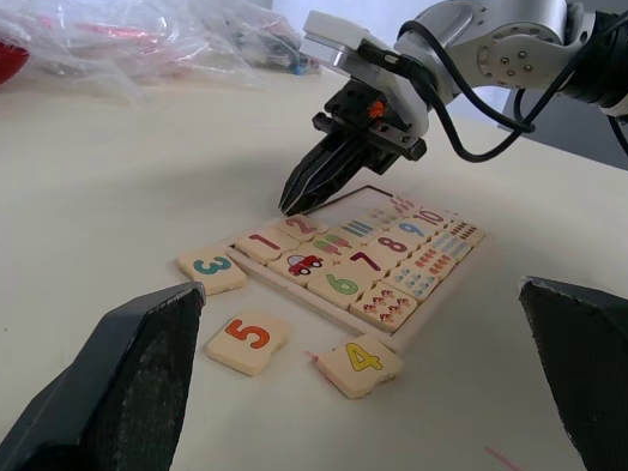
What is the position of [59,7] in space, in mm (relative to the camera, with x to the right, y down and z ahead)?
(-271, -242, 504)

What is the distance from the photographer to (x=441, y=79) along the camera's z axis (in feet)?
1.070

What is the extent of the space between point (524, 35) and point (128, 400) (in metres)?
0.327

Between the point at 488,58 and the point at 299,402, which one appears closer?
the point at 299,402

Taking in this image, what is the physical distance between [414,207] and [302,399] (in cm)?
23.9

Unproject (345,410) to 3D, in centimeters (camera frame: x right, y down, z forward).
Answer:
(1.3, 7.3, 19.4)

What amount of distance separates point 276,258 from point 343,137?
105 millimetres

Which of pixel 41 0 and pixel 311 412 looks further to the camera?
pixel 41 0

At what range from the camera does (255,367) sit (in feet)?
0.655

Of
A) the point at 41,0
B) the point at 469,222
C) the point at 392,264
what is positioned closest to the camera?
the point at 392,264

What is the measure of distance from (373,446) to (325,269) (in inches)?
4.66

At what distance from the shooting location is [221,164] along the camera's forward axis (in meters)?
0.400

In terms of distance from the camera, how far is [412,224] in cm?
36.6

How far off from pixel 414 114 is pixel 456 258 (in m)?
0.104

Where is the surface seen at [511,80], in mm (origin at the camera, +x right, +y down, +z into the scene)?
(137, -108, 328)

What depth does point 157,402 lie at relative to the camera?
7.5 centimetres

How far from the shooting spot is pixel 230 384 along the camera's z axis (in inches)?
7.63

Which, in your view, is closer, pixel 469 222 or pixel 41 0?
pixel 469 222

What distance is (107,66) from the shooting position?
506 millimetres

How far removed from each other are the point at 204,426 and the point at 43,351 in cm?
7.3

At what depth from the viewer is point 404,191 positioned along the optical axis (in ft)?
1.442

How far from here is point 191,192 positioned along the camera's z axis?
1.122 feet

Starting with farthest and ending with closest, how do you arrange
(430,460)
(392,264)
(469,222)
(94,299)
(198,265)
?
(469,222), (392,264), (198,265), (94,299), (430,460)
